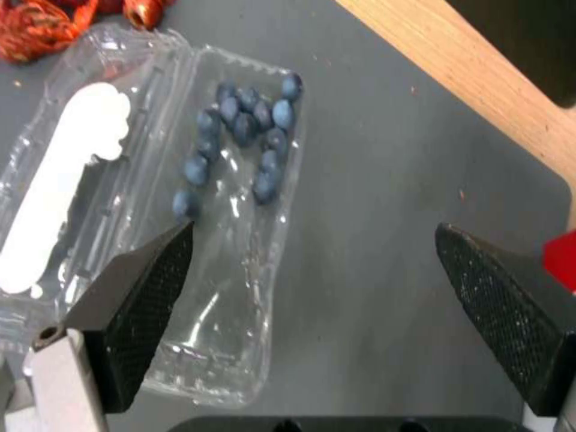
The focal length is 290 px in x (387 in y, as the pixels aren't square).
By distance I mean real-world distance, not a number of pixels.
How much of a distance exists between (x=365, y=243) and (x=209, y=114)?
0.158m

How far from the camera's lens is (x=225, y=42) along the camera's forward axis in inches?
11.66

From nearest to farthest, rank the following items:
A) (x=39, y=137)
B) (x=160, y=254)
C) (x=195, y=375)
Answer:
(x=160, y=254) → (x=195, y=375) → (x=39, y=137)

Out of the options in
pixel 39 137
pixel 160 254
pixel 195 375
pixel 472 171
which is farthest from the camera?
pixel 472 171

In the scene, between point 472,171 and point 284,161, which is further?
point 472,171

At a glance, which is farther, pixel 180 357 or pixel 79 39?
pixel 79 39

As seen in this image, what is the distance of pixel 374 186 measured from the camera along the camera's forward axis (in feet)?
0.871

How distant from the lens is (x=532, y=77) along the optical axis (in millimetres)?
347

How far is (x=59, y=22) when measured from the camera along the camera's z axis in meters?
0.256

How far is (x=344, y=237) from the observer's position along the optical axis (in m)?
0.245

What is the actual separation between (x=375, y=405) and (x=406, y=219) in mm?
120

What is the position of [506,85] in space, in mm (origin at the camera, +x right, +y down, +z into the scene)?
(258, -119, 341)

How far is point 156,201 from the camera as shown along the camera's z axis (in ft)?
0.696

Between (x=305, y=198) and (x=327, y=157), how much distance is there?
0.135ft

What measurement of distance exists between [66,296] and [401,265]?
9.53 inches

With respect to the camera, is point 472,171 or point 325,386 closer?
point 325,386

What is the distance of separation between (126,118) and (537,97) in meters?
0.441

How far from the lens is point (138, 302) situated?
79 millimetres

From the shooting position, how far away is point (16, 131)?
9.29 inches

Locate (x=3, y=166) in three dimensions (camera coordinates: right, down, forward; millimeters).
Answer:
(-225, -31, 226)

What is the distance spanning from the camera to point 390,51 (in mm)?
329

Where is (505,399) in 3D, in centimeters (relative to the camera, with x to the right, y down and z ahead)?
(16.5, 10.3, 21.9)
